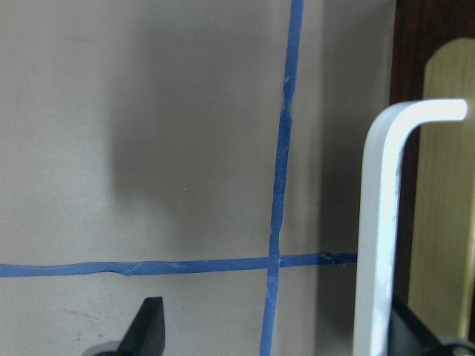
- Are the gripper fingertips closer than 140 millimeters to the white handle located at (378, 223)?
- yep
